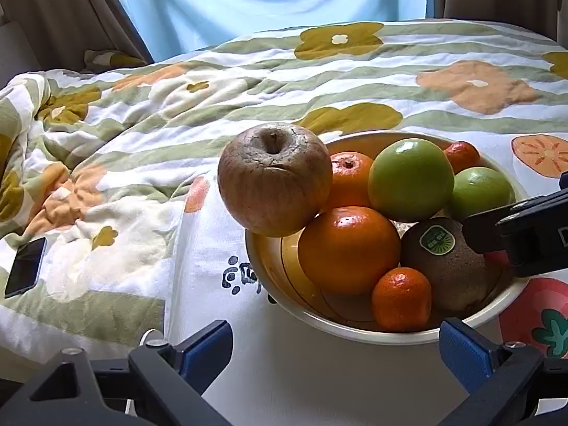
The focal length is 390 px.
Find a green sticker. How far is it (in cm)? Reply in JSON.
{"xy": [437, 241], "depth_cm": 22.2}
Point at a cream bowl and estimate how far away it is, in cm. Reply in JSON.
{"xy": [492, 309], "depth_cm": 19.7}
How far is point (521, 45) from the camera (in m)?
1.01
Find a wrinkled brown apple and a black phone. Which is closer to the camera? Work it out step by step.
Wrinkled brown apple: at (275, 180), depth ≈ 20.7 cm
Black phone: at (24, 266), depth ≈ 55.1 cm
Compare the depths: 20.7 < 55.1
Closer: wrinkled brown apple
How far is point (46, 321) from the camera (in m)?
0.47
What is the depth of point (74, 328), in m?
0.47
